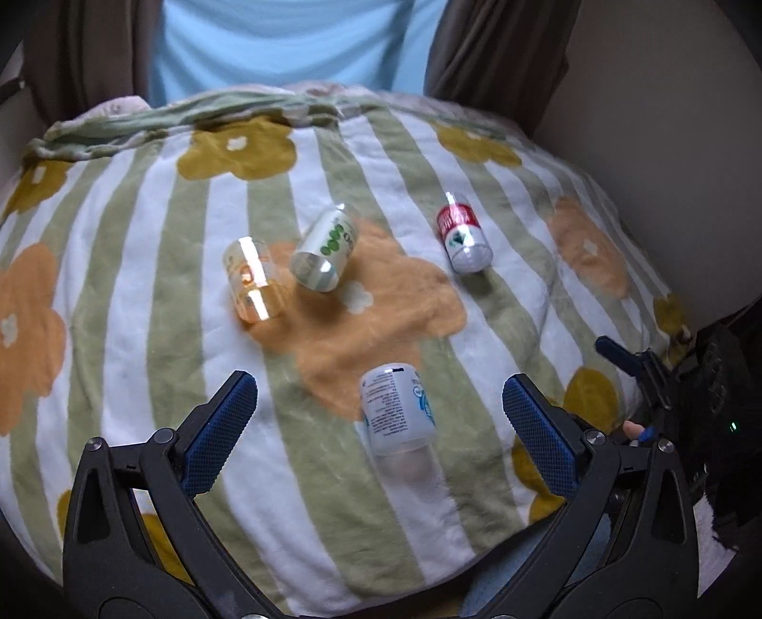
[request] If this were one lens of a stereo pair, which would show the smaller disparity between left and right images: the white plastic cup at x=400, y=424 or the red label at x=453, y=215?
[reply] The red label.
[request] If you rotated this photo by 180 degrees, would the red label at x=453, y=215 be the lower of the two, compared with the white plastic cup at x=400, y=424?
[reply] Yes.
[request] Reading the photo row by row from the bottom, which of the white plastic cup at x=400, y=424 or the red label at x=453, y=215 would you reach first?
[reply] The white plastic cup.
